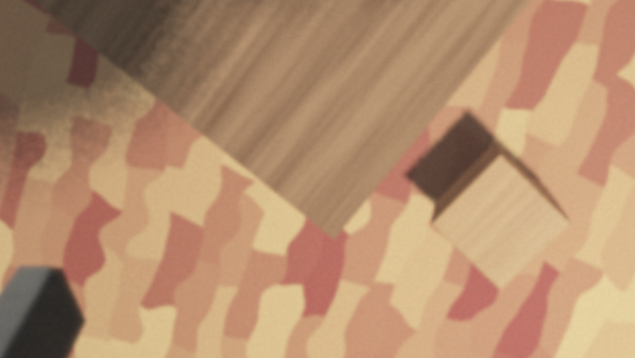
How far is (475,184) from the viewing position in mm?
239

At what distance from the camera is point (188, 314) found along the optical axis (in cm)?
30.8

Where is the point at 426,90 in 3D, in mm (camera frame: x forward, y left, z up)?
(270, -43, 34)

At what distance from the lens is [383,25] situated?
26.9cm

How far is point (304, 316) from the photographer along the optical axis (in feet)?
0.98

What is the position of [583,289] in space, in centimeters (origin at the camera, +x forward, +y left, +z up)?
(27.3, -10.7, -4.5)

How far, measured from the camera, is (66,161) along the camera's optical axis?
12.04 inches

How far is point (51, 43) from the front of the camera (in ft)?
0.98

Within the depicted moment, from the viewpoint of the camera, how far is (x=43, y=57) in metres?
0.30

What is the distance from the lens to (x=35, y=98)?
303 mm
